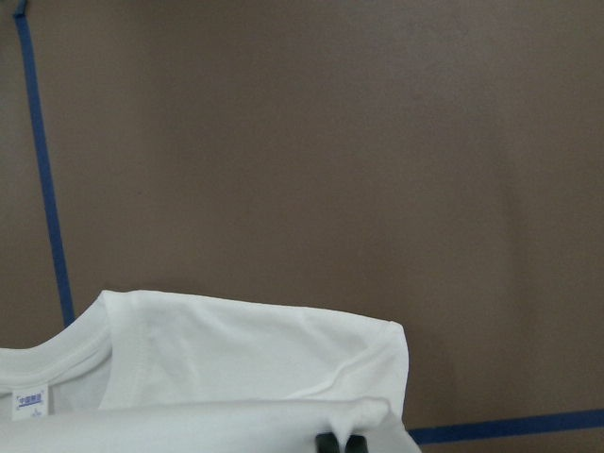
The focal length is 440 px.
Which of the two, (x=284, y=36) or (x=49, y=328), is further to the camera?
(x=49, y=328)

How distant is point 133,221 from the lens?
0.309 metres

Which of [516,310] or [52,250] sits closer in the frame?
[516,310]

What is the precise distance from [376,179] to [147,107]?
17.0cm

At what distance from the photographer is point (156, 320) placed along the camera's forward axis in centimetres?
30.0

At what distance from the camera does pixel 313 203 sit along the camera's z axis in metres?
0.282

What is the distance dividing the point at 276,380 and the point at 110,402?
0.123m

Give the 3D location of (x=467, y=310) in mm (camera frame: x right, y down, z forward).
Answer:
(98, 51, 261)

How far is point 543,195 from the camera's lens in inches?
9.99

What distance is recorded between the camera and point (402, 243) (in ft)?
0.885

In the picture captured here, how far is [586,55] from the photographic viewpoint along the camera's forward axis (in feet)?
0.823

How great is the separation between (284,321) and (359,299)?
0.163 ft

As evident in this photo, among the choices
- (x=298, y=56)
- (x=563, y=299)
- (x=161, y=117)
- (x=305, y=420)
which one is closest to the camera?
(x=305, y=420)

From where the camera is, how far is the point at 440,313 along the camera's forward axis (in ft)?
0.866

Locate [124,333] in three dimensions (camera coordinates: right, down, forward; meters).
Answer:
(-0.125, 0.076, 0.305)

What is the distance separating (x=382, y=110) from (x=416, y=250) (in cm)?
9.0

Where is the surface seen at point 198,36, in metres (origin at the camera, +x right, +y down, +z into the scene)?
(-0.073, -0.131, 0.303)

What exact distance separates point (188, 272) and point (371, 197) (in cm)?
13.4

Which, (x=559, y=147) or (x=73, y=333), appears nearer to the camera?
(x=559, y=147)

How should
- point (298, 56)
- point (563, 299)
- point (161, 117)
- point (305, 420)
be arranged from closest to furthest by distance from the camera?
point (305, 420) < point (563, 299) < point (298, 56) < point (161, 117)

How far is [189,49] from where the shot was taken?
304mm

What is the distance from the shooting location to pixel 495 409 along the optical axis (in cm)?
25.6

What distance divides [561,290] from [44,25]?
40.2 cm
